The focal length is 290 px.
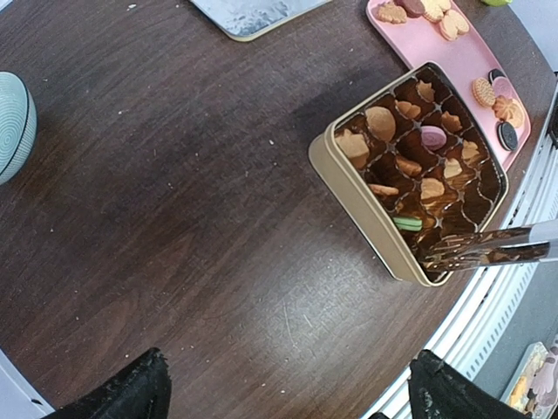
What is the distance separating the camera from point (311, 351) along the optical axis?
0.889ft

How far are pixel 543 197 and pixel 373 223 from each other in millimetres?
407

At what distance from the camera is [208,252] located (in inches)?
10.01

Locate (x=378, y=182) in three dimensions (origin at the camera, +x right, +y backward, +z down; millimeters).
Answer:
(88, -269, -34)

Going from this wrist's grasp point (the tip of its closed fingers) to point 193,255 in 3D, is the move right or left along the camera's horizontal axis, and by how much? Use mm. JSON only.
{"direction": "left", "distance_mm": 83}

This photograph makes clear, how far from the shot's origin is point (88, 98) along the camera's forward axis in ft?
0.76

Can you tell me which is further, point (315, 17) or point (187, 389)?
point (315, 17)

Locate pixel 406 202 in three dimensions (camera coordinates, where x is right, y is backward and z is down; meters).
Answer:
(0.112, -0.259, -0.015)

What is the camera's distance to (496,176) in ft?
0.96

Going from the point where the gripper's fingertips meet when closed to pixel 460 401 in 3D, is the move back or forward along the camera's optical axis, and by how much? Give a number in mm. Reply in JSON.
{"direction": "back", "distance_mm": 34}

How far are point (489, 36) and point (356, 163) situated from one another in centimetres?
45.7

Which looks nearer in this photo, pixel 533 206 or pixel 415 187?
pixel 415 187

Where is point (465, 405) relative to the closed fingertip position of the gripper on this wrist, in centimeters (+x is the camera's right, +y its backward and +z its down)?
(4.6, 3.6, -0.4)

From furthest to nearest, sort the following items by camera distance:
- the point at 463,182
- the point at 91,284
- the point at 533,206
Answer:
the point at 533,206
the point at 463,182
the point at 91,284

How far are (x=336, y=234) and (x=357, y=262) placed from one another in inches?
1.42

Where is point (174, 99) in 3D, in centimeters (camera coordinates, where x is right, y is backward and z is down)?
(-10.8, -25.4, -11.4)

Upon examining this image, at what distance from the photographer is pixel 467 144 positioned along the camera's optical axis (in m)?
0.28

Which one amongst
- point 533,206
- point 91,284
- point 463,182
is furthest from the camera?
point 533,206

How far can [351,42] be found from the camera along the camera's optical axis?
30.7 centimetres

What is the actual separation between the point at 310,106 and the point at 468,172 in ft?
0.62

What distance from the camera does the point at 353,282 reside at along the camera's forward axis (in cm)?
28.6

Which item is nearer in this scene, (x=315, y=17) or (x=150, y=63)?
(x=150, y=63)

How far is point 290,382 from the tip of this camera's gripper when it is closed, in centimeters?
20.4

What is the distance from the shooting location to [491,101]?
34.8 cm

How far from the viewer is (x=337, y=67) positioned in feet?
0.98

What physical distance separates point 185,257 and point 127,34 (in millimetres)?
248

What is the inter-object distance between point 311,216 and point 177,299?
0.482 feet
